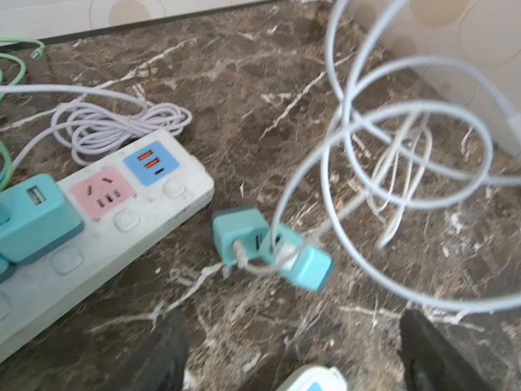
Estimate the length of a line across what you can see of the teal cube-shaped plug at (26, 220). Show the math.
Physical size ≈ 4.5 cm
Opposite edges: (9, 188), (44, 253)
Size in pixels = √((44 - 9)² + (253 - 188)²) = 74 px
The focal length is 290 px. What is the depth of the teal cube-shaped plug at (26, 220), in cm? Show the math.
Depth = focal length · physical size / size in pixels = 290 · 4.5 / 74 = 17.6 cm
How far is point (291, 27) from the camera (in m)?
0.490
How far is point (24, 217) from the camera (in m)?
0.162
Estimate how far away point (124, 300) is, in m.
0.217
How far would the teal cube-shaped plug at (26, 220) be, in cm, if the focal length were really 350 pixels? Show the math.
Depth = focal length · physical size / size in pixels = 350 · 4.5 / 74 = 21.3 cm
